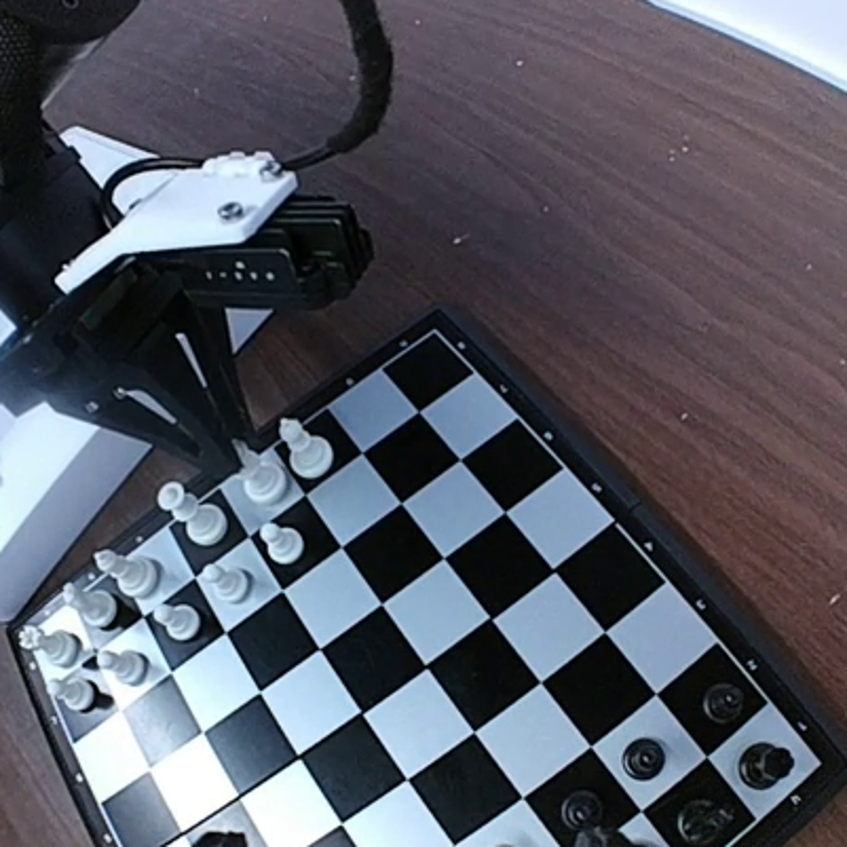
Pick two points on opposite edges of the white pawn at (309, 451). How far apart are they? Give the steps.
Actual size ≈ 2.4 cm
Edge pixels: (299, 423), (317, 475)
Size in pixels = √((317 - 299)² + (475 - 423)²) = 55 px
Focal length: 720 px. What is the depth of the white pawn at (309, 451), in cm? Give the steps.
Depth = focal length · actual size / size in pixels = 720 · 2.4 / 55 = 31.4 cm
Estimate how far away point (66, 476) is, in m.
0.33
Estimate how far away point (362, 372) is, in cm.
33.8
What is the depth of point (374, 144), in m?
0.43
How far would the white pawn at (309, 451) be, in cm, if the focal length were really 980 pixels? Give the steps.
Depth = focal length · actual size / size in pixels = 980 · 2.4 / 55 = 42.8 cm
